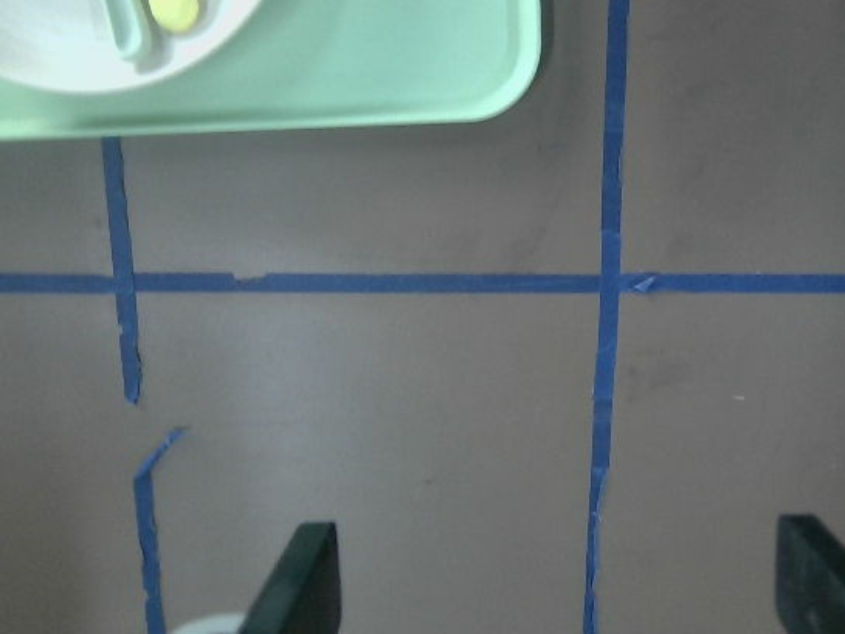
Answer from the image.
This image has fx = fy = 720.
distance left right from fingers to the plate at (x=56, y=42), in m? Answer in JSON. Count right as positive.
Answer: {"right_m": -0.215}
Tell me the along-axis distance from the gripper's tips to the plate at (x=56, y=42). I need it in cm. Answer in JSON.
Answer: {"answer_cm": 18.0}
